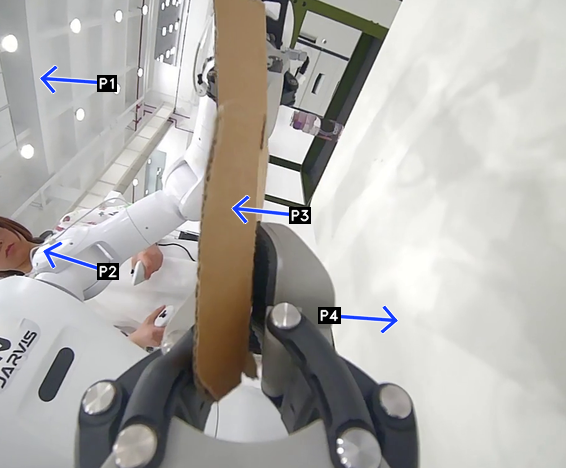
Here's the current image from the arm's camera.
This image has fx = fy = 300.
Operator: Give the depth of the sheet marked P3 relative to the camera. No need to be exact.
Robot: 8 cm
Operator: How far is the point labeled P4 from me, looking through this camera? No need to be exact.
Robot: 37 cm
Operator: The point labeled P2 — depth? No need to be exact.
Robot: 50 cm
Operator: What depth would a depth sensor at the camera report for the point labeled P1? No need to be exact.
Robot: 431 cm
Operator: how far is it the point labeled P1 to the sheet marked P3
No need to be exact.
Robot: 625 cm
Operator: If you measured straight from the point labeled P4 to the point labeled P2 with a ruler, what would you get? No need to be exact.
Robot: 59 cm
